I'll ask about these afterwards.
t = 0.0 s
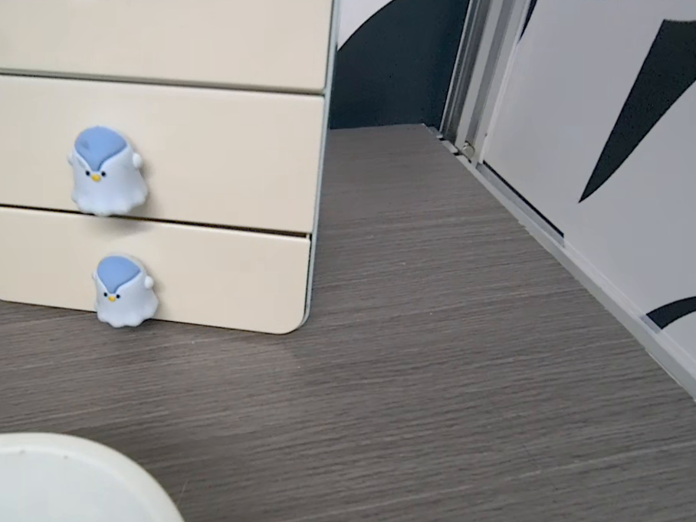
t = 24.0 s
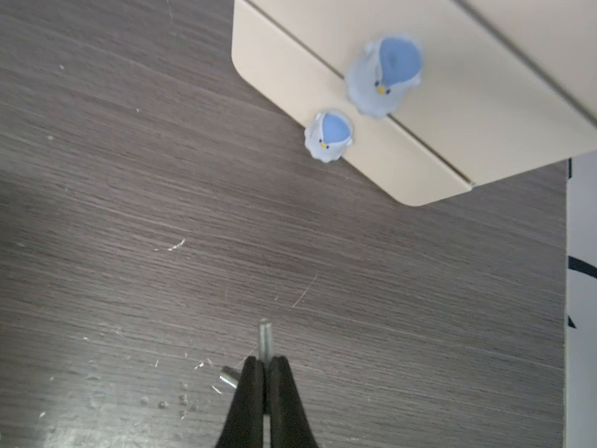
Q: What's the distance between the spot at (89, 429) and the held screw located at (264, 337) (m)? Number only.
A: 0.124
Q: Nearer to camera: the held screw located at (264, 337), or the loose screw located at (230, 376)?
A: held screw
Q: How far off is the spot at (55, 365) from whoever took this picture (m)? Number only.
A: 0.127
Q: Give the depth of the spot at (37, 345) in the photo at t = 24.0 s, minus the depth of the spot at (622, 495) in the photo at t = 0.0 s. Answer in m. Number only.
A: -0.086
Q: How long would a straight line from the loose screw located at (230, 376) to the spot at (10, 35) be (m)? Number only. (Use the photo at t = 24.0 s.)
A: 0.253
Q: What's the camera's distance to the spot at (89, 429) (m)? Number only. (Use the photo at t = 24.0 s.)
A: 0.128
